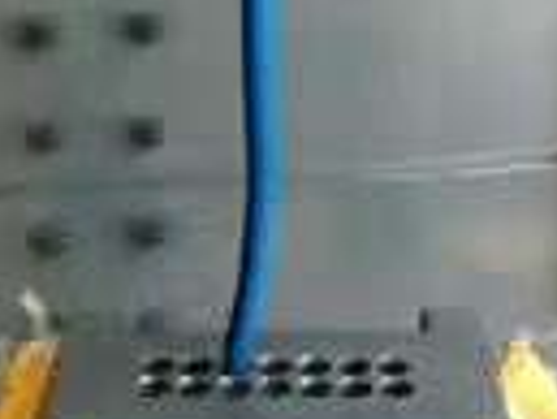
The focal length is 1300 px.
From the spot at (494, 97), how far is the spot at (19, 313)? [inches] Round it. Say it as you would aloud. Six inches.
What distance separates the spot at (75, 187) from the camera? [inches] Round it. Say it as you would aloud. Fifteen inches.
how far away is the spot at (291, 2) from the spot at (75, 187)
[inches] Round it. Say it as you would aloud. Three inches.
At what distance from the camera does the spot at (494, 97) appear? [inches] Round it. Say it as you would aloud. Fifteen inches.
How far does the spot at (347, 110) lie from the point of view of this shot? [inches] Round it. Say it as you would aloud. Fifteen inches.
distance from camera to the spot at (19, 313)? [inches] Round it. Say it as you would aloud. Fifteen inches.
